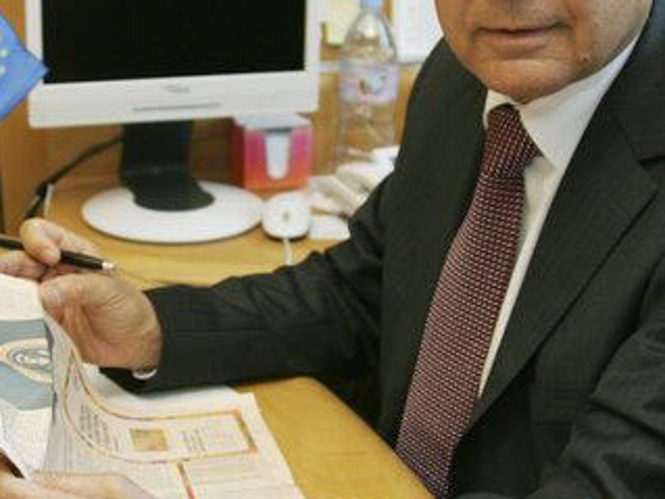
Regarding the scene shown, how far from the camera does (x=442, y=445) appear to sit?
122cm

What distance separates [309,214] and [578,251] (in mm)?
815

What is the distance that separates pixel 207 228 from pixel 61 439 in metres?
0.88

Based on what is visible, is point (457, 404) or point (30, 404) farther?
point (457, 404)

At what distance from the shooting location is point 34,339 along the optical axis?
106 centimetres

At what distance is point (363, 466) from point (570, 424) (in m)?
0.19

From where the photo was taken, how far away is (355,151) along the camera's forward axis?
2.25 m

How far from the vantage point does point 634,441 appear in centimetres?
96

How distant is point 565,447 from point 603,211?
0.21 m

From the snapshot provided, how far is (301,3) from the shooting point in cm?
194

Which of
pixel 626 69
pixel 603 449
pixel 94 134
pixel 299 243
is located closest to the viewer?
pixel 603 449

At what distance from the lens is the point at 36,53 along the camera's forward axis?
1798mm

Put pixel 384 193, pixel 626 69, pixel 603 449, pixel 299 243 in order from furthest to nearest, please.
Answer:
pixel 299 243 > pixel 384 193 > pixel 626 69 > pixel 603 449

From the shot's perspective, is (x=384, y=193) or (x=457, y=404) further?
(x=384, y=193)

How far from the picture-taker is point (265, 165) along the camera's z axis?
2098mm

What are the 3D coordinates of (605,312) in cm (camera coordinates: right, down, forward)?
(23, 5, 107)

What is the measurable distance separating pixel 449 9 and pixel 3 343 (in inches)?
20.2

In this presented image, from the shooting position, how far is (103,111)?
73.4 inches

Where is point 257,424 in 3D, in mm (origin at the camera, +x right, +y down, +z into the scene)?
(-73, 168, 1216)

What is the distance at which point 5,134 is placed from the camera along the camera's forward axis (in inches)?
86.8

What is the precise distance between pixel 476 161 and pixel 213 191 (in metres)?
0.81

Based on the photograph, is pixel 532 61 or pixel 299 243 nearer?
pixel 532 61

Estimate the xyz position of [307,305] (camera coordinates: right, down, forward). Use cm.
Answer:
(-3, 6, 138)
